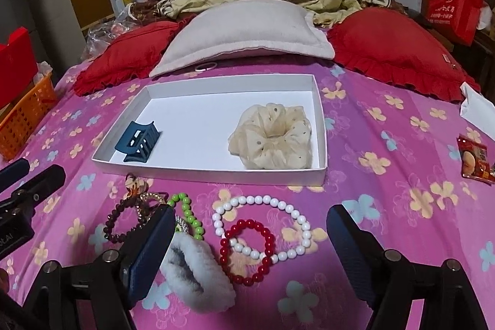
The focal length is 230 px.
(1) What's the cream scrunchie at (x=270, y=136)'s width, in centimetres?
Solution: 10.2 cm
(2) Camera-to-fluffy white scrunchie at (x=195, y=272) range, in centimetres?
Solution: 16.3 cm
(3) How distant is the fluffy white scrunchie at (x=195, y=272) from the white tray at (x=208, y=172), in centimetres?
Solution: 12.1 cm
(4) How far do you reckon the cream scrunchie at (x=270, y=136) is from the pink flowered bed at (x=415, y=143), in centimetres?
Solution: 21.7 cm
